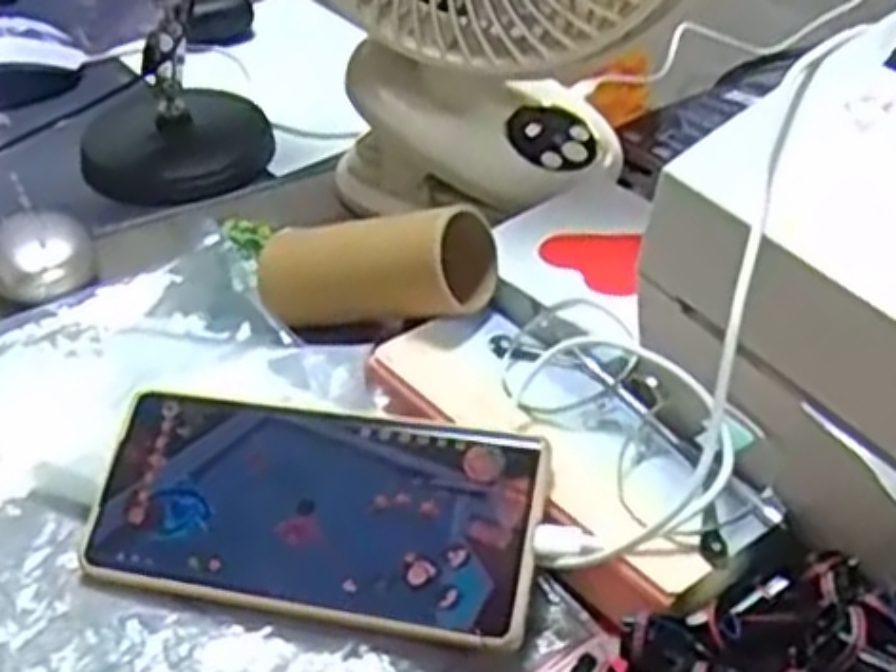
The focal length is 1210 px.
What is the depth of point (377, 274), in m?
0.487
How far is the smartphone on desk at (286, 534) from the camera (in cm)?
42.9
